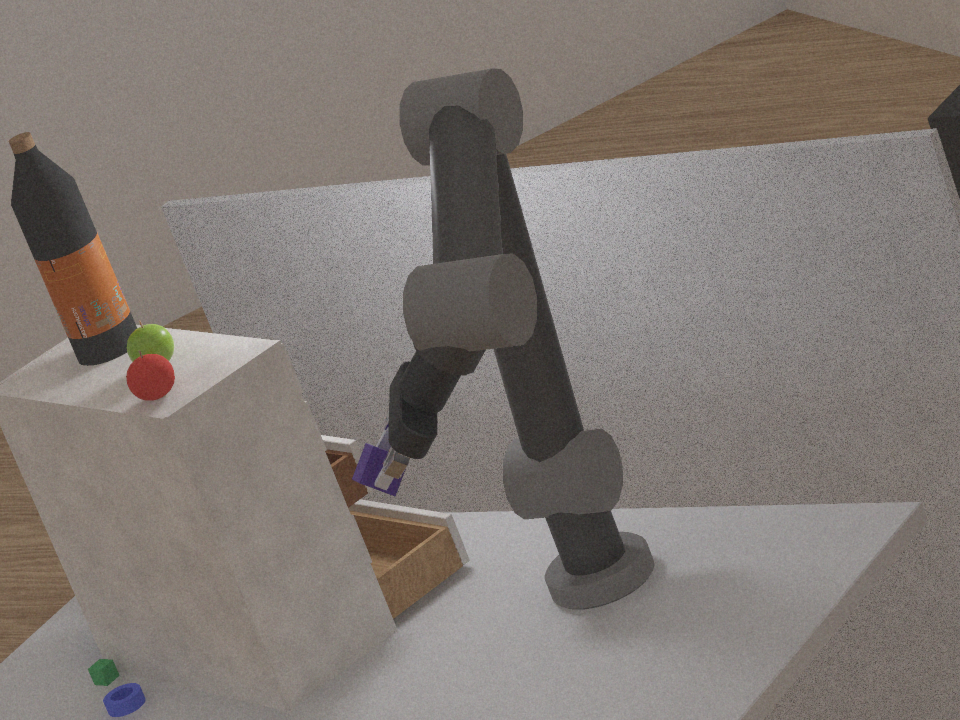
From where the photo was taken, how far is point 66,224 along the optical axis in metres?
4.748

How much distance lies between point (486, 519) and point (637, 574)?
1.326 feet

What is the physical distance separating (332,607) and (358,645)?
0.225 ft

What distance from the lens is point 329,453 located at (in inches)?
188.96

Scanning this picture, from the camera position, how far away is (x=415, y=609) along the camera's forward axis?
486.3 centimetres

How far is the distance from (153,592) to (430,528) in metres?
0.377

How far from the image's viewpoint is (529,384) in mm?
4614

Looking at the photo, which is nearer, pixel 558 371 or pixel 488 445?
pixel 558 371

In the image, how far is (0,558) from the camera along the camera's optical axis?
7.268 meters

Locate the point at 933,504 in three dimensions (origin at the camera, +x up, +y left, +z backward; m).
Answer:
(-0.194, -0.608, -4.981)

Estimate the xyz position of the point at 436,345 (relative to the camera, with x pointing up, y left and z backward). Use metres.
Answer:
(0.016, 0.049, -4.193)

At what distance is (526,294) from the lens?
4.203m

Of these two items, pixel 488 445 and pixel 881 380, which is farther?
pixel 488 445

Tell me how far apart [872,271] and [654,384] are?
0.433 m

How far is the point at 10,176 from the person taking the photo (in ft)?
25.990

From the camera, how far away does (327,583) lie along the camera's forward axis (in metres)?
4.746

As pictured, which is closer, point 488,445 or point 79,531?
point 79,531

